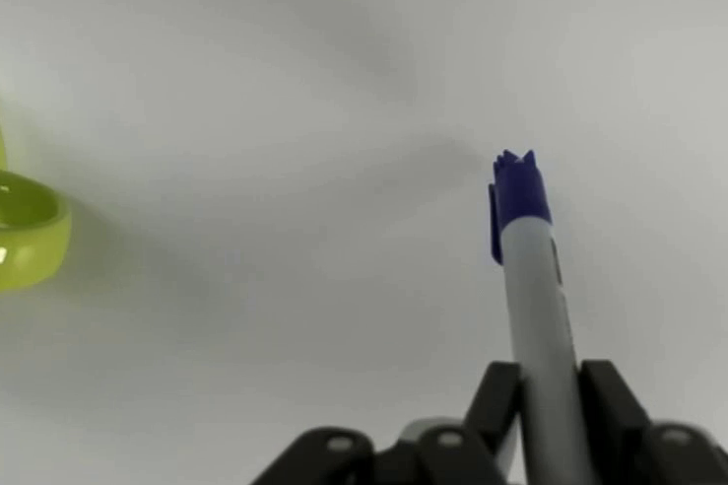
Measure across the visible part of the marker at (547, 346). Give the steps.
Physical size ≈ 1.3 cm
Opposite edges: (513, 352), (572, 342)
Size in pixels = sqrt((572 - 513)^2 + (352 - 342)^2) = 60 px
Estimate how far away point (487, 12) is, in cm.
23.5
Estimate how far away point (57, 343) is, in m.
0.261
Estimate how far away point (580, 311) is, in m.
0.272
